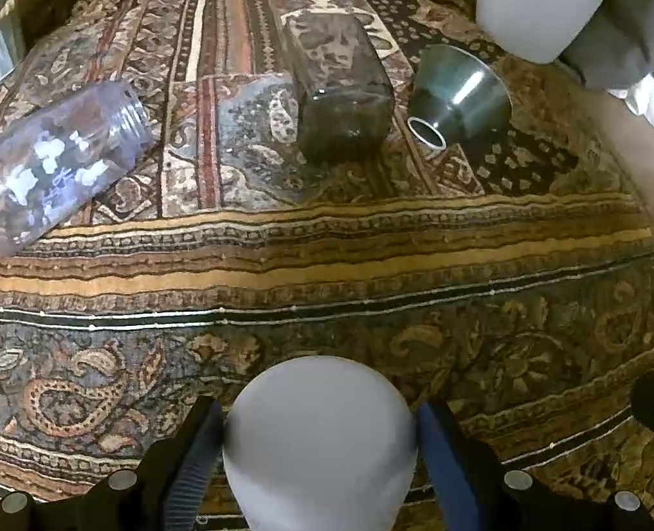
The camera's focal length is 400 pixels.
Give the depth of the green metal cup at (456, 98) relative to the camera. Around 23.2 cm
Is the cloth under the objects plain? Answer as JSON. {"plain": false, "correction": "The cloth is patterned, with paisley shapes and stripes."}
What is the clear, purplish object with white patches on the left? A see-through jar or bottle
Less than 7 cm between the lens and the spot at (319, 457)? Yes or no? No
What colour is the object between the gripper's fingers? It is white.
